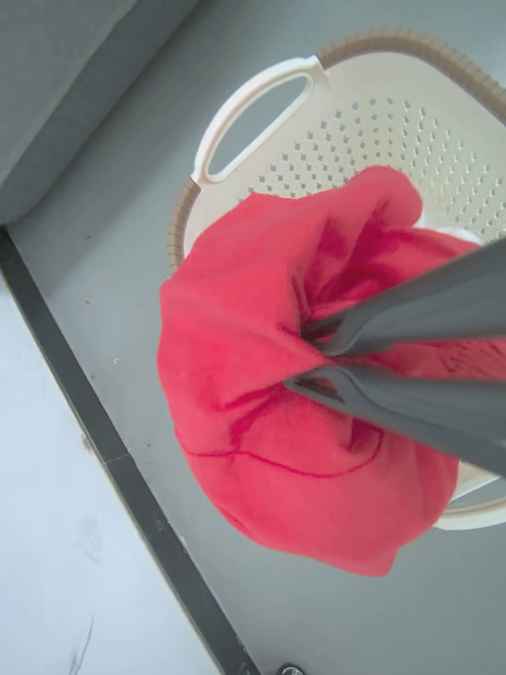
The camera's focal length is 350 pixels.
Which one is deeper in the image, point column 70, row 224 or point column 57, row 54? Point column 70, row 224
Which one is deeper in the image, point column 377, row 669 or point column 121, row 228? Point column 121, row 228
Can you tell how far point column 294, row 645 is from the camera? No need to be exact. Approximately 15 inches
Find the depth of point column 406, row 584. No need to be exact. Approximately 14 inches
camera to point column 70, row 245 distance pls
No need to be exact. Approximately 21 inches
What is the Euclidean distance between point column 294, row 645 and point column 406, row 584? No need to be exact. Approximately 6 inches
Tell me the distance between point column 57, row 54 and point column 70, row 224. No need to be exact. Approximately 10 inches
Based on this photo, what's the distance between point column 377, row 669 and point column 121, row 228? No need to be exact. Approximately 25 inches
